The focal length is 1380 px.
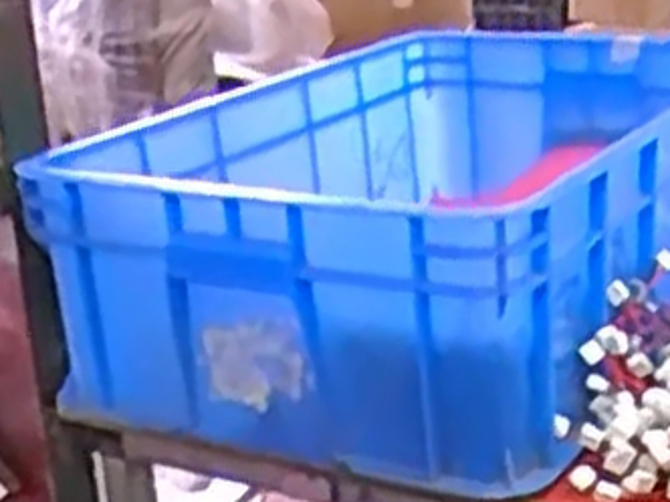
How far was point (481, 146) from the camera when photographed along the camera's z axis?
1.406m

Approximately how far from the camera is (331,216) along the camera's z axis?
34.08 inches

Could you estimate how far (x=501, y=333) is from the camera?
0.845 m

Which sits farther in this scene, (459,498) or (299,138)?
(299,138)

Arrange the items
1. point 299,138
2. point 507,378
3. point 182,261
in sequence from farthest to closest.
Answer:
point 299,138 > point 182,261 > point 507,378

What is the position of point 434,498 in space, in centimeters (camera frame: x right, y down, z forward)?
(6.7, 16.6, 92.4)

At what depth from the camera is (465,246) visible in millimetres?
819

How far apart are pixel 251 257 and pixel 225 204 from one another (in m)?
0.039

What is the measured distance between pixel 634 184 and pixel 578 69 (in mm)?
406

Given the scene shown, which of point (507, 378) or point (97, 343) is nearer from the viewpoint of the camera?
point (507, 378)

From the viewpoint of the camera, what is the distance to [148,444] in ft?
3.500

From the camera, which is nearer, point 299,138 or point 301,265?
point 301,265

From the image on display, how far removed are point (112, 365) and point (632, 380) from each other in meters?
0.381

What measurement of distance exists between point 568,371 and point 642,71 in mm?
474

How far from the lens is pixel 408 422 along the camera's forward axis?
884 millimetres

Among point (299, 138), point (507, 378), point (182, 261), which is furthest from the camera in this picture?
point (299, 138)

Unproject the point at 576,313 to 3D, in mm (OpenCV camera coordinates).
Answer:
(160, 41, 909)

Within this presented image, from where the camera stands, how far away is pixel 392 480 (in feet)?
3.040

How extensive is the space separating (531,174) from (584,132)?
0.074 m

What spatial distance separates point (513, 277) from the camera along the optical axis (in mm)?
833

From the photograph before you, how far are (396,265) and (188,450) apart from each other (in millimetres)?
287

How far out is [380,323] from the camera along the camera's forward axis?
2.869 feet

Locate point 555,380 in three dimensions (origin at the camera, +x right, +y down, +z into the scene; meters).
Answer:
(0.144, 0.084, 0.894)
